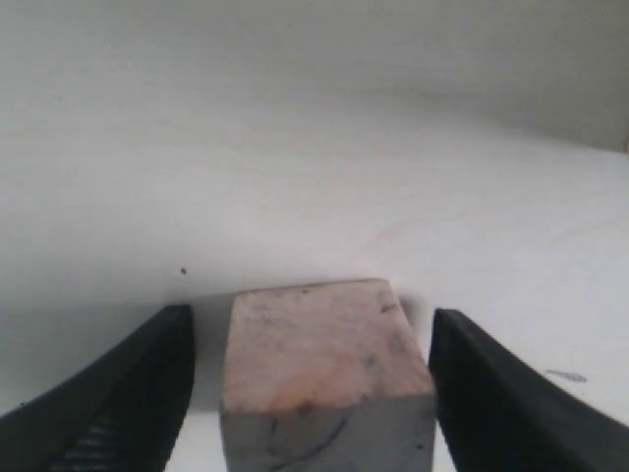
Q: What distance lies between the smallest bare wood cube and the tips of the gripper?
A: I estimate 3.2 centimetres.
